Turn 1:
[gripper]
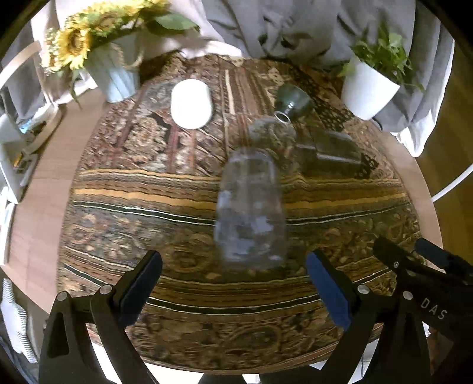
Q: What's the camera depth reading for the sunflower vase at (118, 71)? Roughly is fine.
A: 25cm
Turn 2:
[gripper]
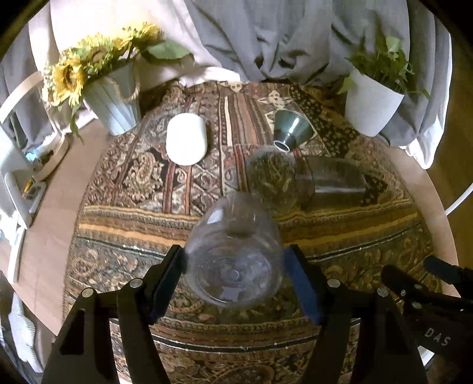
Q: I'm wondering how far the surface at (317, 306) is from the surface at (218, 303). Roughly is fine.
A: 6cm
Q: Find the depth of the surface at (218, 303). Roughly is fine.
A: 9cm
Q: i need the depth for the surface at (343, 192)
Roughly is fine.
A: 20cm
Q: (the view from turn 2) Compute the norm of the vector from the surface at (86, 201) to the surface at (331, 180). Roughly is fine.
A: 41cm
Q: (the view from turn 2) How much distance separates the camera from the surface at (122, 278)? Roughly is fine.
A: 19cm
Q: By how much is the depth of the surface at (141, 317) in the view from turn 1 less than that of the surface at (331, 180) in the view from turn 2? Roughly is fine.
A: 5cm
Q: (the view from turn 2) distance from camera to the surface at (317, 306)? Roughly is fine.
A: 6cm
